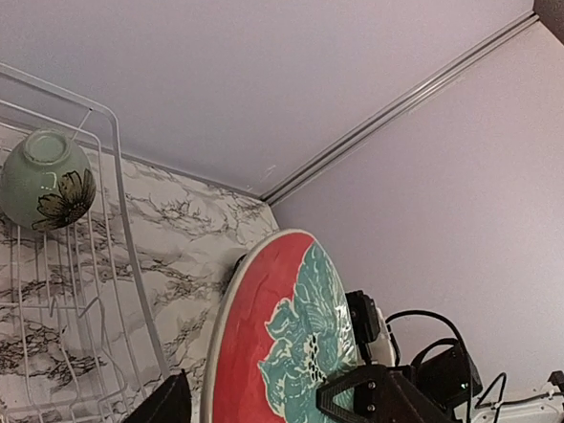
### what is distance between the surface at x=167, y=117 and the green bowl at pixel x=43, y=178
Estimated: 283 millimetres.

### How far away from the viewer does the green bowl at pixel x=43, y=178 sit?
That's 248 millimetres.

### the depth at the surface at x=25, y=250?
I'd estimate 271 millimetres.

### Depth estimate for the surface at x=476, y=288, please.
That's 618 millimetres.

